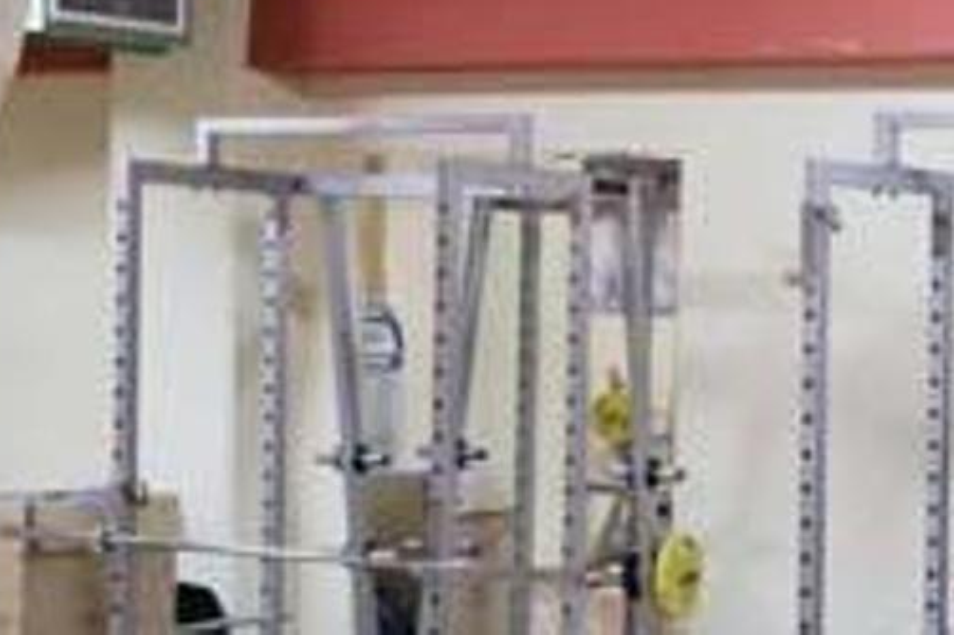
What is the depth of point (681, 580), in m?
8.59
